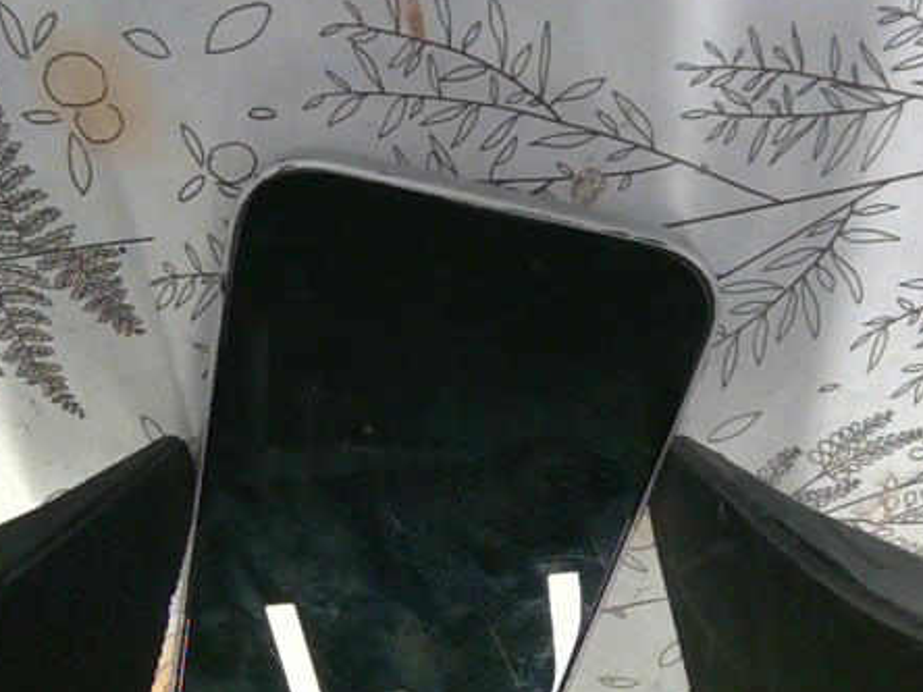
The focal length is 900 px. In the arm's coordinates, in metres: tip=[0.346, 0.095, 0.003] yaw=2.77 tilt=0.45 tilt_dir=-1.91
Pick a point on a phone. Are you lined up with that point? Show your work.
Phone: at (470, 327)
Where the gripper would land: (421, 457)
Offset right in the image ≈ 0.007 m
Offset up in the image ≈ 0.026 m
Image right, in the arm's axes = (cos(yaw), sin(yaw)) = (cos(2.77), sin(2.77)) = (-0.932, 0.363)
Image up, in the arm's axes = (-sin(yaw), cos(yaw)) = (-0.363, -0.932)
Move = offset right · image right + offset up · image up = 0.007 · (-0.932, 0.363) + 0.026 · (-0.363, -0.932) = (-0.016, -0.022) m
Target = tip + move = (0.346, 0.095) + (-0.016, -0.022) = (0.330, 0.073) m
Distance to move = √((-0.016)² + (-0.022)²) = 0.027 m
Lined up (within 0.02 m)? 0.027 ≥ 0.02, so no
